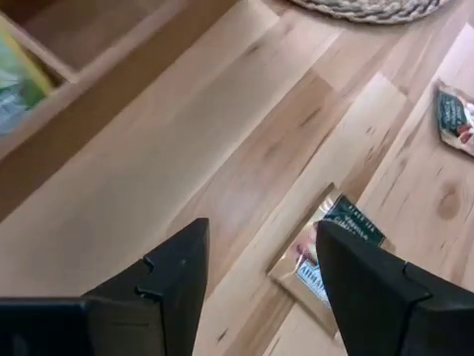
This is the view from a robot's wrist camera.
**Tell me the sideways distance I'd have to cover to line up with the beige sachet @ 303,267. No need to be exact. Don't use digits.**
right three centimetres

